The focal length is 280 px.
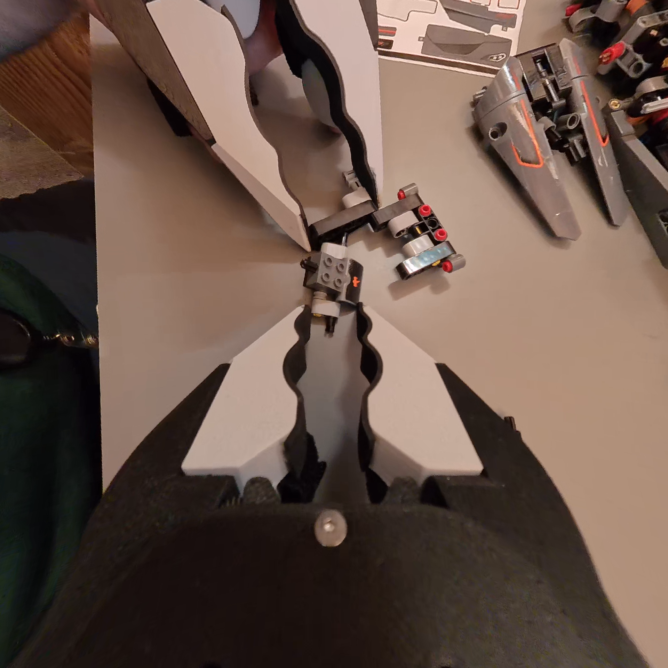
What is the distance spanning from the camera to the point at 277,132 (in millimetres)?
178

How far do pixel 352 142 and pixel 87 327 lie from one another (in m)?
0.237

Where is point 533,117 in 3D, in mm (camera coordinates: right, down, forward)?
(111, -121, 156)

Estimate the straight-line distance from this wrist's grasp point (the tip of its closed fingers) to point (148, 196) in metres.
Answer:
0.135

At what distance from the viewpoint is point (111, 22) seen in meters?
0.092

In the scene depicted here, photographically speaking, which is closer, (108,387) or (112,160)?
(108,387)

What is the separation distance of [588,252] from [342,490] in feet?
0.618

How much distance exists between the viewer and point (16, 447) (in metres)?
0.125

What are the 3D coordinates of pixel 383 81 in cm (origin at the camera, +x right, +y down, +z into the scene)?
(3.2, -16.5, 18.3)

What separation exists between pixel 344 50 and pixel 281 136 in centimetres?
7.2

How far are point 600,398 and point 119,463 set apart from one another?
0.249m

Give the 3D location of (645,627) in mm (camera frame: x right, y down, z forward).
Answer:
(140, 131, 126)

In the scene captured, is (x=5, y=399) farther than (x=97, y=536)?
Yes

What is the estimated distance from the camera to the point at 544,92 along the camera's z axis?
15.6 centimetres

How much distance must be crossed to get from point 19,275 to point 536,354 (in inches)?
11.97

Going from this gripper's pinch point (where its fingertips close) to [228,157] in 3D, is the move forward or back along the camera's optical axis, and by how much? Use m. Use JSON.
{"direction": "back", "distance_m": 0.033}

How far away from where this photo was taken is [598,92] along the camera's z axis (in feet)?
0.584

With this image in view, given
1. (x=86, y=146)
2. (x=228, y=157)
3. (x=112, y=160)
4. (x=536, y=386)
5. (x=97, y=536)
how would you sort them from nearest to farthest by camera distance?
1. (x=97, y=536)
2. (x=228, y=157)
3. (x=536, y=386)
4. (x=112, y=160)
5. (x=86, y=146)

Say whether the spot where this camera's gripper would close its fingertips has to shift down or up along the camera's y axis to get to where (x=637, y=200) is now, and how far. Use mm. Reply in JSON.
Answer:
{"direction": "up", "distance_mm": 62}

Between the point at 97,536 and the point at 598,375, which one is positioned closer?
the point at 97,536

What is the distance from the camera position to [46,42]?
0.357 metres

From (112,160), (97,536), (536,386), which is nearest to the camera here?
(97,536)

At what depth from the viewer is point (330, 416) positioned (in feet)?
0.479

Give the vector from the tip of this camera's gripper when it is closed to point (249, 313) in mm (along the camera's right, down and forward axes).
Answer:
(-48, 3, 5)

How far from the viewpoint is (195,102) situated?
0.108 metres

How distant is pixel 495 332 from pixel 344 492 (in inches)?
4.56

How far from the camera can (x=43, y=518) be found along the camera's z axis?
12.9 centimetres
